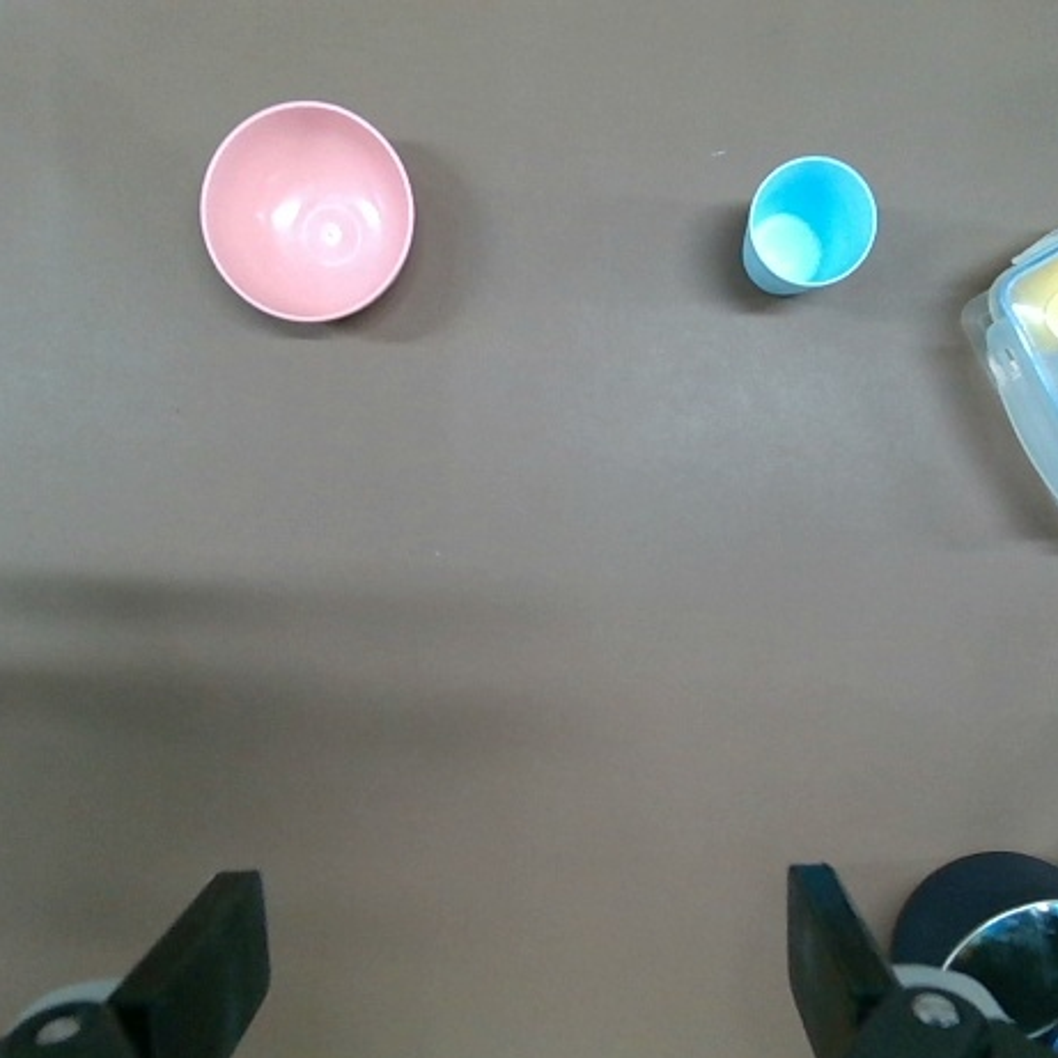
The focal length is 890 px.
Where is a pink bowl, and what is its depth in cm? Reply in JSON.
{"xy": [304, 196], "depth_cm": 58.3}
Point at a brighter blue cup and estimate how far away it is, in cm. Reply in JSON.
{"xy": [815, 212], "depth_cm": 58.4}
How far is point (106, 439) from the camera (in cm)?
61.7
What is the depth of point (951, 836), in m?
0.650
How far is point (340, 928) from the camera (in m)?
0.656
